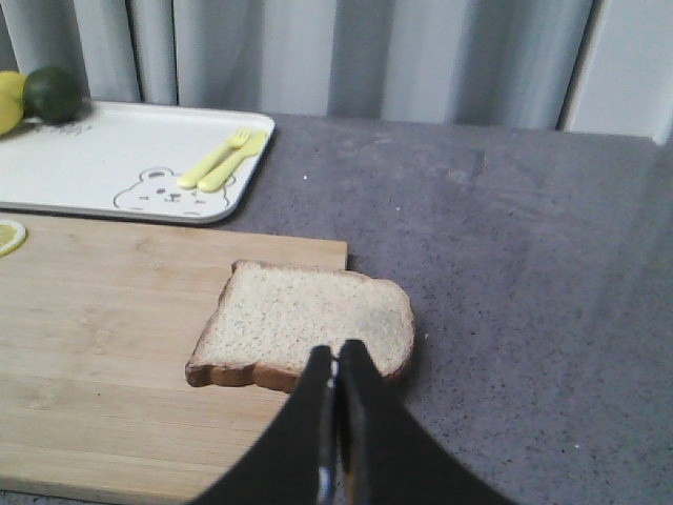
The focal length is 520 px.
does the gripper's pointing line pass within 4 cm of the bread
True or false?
false
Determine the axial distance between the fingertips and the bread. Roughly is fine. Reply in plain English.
Close to 22 cm.
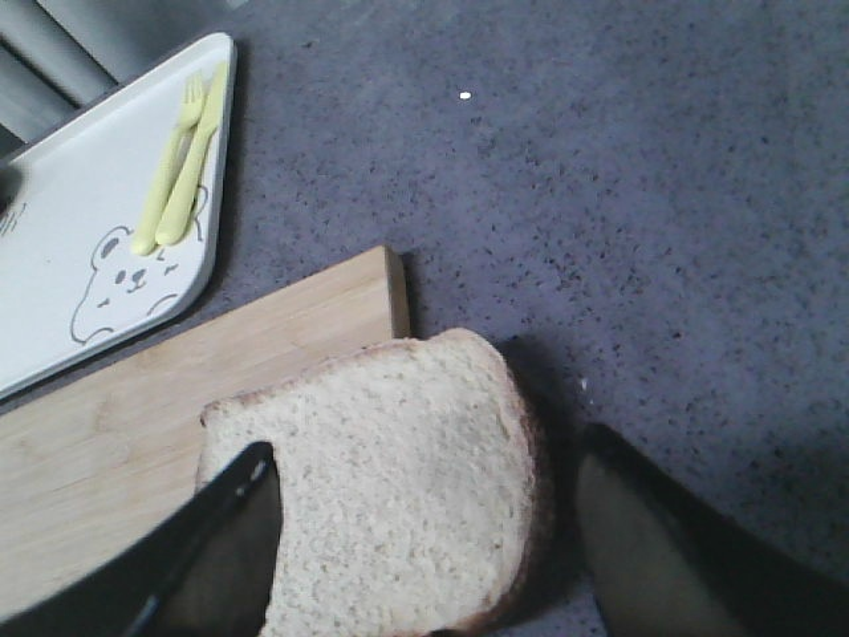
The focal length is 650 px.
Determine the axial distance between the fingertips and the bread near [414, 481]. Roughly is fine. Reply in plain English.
Close to 8 cm.
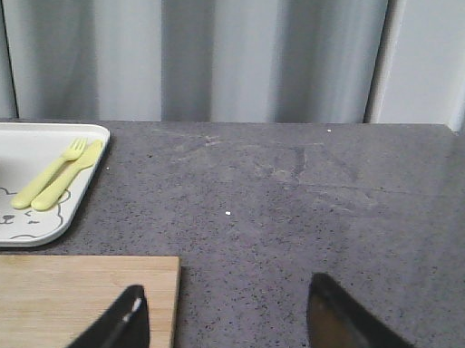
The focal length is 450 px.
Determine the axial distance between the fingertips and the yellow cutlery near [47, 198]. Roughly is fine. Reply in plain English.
Close to 35 cm.
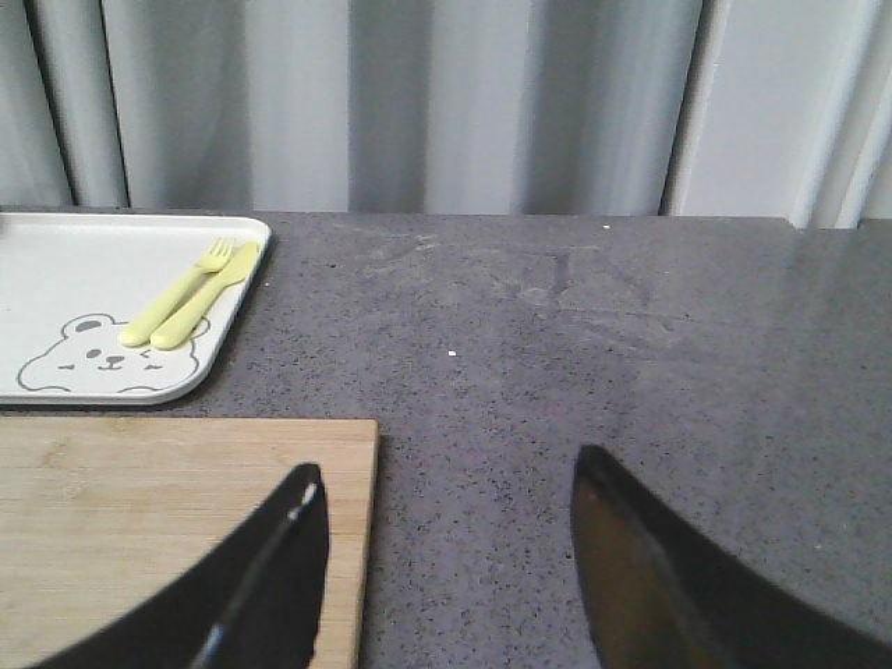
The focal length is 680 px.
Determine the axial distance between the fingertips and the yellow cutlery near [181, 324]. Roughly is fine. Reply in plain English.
Close to 36 cm.
